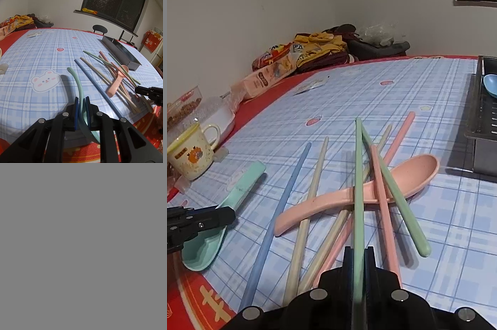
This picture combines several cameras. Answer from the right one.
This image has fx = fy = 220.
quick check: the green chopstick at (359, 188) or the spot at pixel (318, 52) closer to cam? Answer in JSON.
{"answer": "green chopstick at (359, 188)"}
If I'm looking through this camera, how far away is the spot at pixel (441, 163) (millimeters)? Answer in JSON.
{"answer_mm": 179}
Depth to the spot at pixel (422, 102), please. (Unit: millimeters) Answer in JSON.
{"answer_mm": 279}
